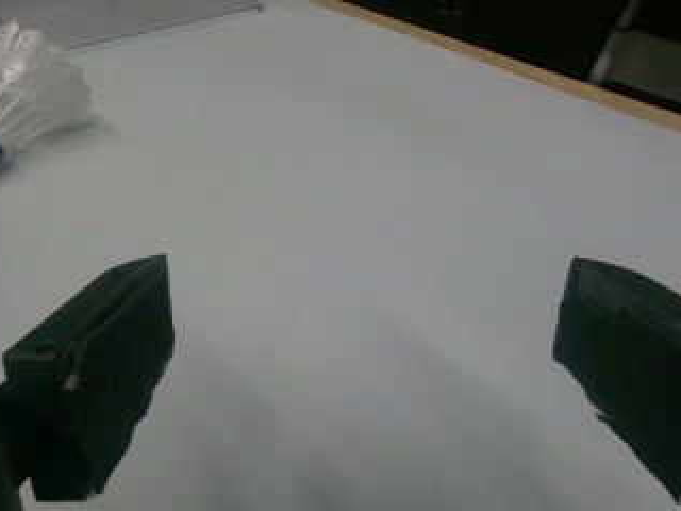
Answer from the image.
[request] Point (101, 397) vs the shuttlecock near (3, 101): is the first one nearer the camera? True or false?
[reply] true
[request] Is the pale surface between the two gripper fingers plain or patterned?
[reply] Plain, with faint shadows
[request] Based on this photo, what's the distance between point (662, 96) and point (164, 224)? Roughly is fine.
[reply] 128 cm
[request] How far away does point (662, 96) sit from the point where this was shot? Roughly is fine.
[reply] 112 cm
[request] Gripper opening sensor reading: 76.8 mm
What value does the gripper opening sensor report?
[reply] 76.8 mm
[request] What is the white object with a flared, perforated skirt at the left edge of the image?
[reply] A shuttlecock
[request] How far off is point (367, 241) from the shuttlecock near (3, 101)? Roughly is fine.
[reply] 20 cm
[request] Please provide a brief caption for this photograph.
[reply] Gripper over a white surface beside a shuttlecock
